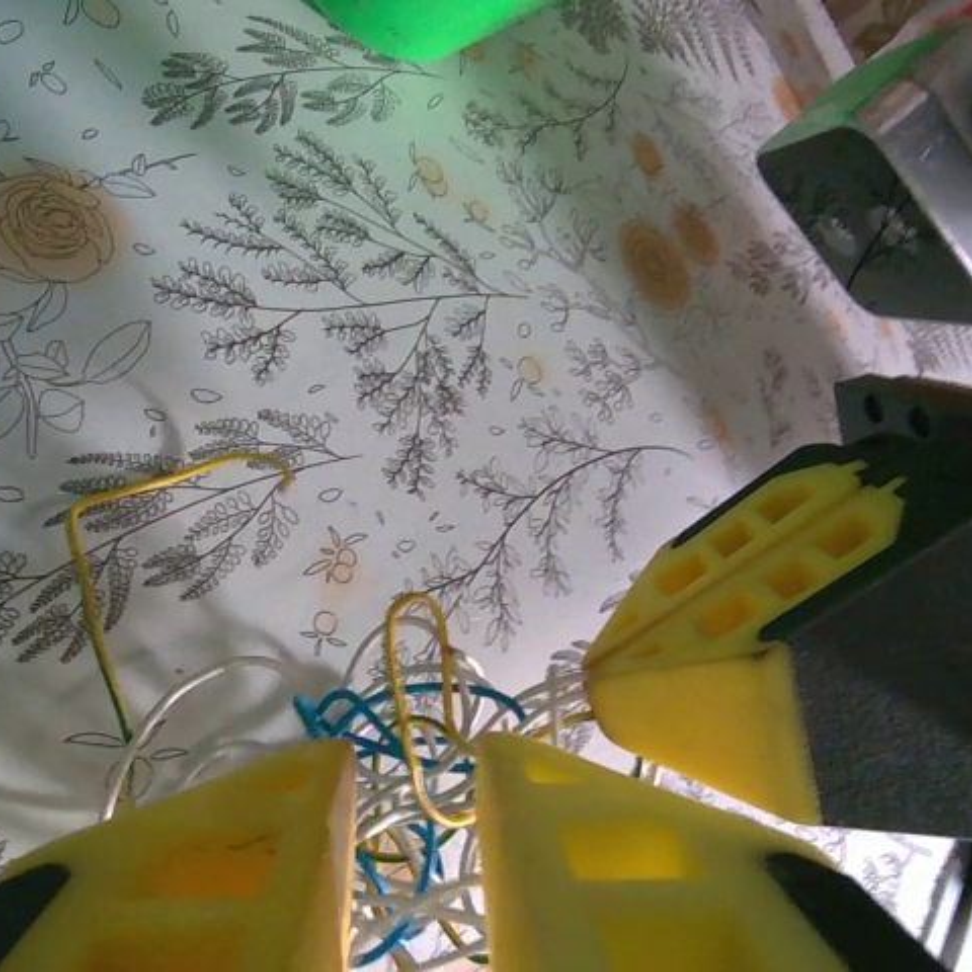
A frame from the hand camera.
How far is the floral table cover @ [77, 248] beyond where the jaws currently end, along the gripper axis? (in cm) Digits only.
10.7
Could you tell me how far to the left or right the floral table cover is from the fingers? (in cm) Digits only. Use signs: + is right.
-7.3
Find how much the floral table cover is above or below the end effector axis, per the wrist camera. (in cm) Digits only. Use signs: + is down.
-4.4
